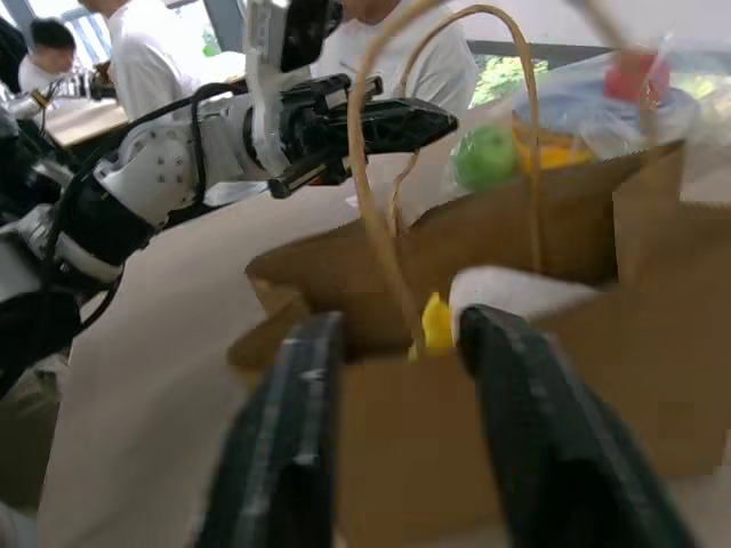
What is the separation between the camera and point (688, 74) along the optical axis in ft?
1.380

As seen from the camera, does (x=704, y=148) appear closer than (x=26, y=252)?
No

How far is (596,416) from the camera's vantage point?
2.52 inches

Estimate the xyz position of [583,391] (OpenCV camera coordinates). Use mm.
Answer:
(34, 18, 67)

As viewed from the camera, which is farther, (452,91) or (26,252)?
(452,91)

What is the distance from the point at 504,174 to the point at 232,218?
0.365m

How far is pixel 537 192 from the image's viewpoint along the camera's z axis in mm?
236

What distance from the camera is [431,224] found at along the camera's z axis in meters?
0.234

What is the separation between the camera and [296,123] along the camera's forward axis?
294mm

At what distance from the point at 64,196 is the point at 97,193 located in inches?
0.82

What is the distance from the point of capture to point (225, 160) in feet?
1.087

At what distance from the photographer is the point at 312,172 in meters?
0.290

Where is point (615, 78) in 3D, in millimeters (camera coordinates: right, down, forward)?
(262, -202, 457)

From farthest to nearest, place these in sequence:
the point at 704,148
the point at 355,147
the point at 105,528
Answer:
the point at 704,148, the point at 105,528, the point at 355,147

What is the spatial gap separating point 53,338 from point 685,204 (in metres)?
0.377

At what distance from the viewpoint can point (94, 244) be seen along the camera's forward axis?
0.311 m

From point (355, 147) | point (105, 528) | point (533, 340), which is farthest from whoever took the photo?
point (105, 528)

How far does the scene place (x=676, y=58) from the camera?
434 millimetres

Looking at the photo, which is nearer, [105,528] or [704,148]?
[105,528]

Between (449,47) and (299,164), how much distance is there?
67.8 cm

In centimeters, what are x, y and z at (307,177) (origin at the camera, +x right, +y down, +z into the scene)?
(-3.3, -6.2, 28.8)

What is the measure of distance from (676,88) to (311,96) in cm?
35.7

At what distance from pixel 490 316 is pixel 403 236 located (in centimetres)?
14.4
